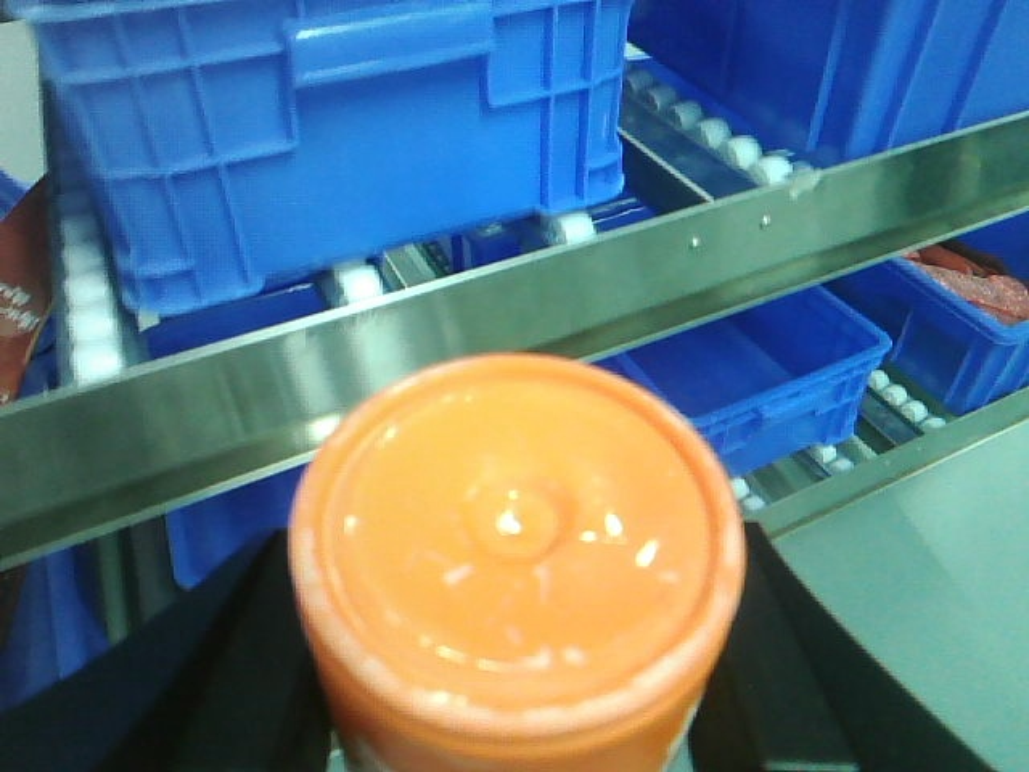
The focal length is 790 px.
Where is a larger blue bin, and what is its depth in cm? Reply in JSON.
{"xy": [838, 79], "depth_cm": 56.9}
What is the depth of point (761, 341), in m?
1.064
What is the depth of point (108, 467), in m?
0.402
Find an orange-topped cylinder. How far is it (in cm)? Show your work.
Location: (516, 534)
Edges: (291, 562), (743, 562)
Apparent span = 743 − 291 = 452 px
Physical span ≈ 5.1 cm
Depth = focal length × physical span / apparent span = 790 × 5.1 / 452 = 8.9 cm
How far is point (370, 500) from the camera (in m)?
0.094
